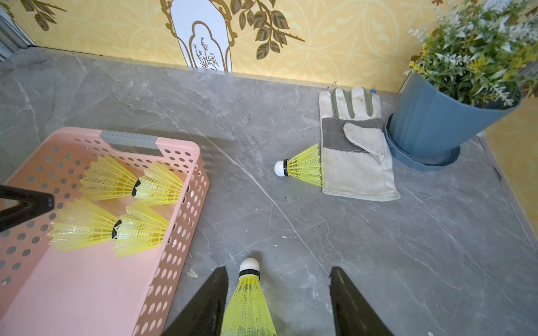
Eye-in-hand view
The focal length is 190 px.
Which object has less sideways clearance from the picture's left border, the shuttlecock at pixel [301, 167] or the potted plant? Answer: The shuttlecock.
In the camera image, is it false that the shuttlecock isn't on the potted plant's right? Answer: No.
